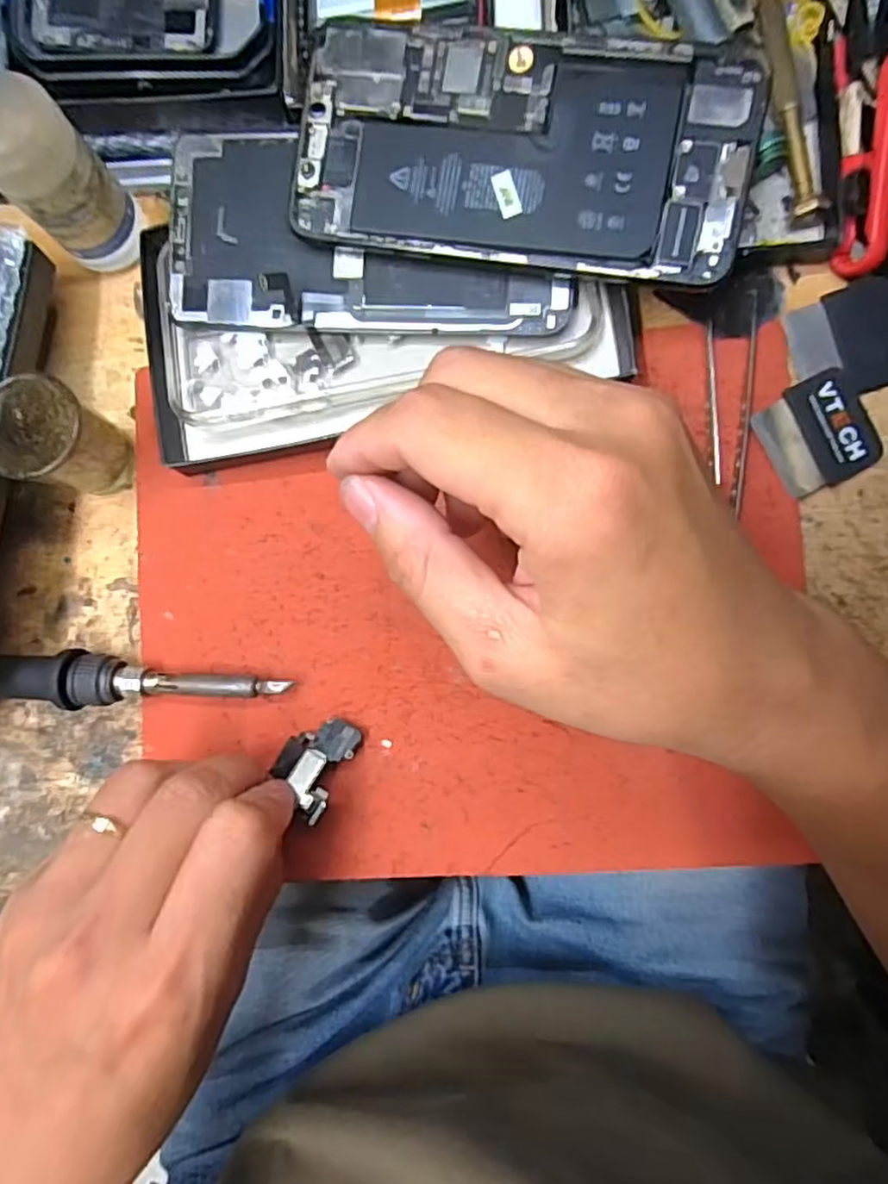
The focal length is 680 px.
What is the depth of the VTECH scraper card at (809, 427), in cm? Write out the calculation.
Edges: (791, 386), (843, 483)
Actual size ≈ 4.1 cm
Size in the image = √((843 - 791)² + (483 - 386)²) = 110 px
Depth = focal length × actual size / size in the image = 680 × 4.1 / 110 = 25.3 cm
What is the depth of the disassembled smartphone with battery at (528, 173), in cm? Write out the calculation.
Edges: (300, 118), (753, 173)
Actual size ≈ 15.6 cm
Size in the image = √((753 - 300)² + (173 - 118)²) = 456 px
Depth = focal length × actual size / size in the image = 680 × 15.6 / 456 = 23.3 cm
